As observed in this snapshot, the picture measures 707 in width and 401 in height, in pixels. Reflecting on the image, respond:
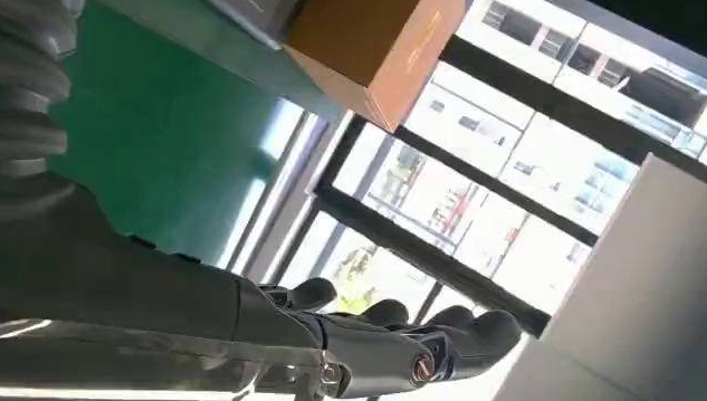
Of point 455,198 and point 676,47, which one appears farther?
point 455,198

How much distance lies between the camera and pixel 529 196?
271.9cm

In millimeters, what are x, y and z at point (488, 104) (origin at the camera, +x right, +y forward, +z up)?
(785, 2734, 558)

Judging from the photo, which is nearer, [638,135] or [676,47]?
[676,47]

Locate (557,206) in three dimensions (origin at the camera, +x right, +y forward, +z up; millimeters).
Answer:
(1173, 2686, -32)

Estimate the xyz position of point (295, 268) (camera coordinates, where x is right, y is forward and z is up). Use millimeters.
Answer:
(-357, 3094, -426)

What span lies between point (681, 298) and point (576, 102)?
1187 millimetres

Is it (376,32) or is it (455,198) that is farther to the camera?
(455,198)

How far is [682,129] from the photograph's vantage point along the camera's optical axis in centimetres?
251.2

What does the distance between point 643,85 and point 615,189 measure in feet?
1.972

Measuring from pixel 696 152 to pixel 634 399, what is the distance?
138.1cm

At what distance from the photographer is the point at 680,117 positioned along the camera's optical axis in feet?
8.245

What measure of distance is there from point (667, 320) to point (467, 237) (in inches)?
44.54

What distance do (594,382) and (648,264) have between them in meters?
0.697

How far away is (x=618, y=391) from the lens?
2483 millimetres

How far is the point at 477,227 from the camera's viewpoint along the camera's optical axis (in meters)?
2.795

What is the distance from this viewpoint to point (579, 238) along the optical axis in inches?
105.06

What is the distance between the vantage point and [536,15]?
264.9cm

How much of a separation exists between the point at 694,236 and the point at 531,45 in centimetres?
135.3

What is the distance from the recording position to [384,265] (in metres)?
2.962

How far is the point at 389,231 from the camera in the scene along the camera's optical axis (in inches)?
114.85
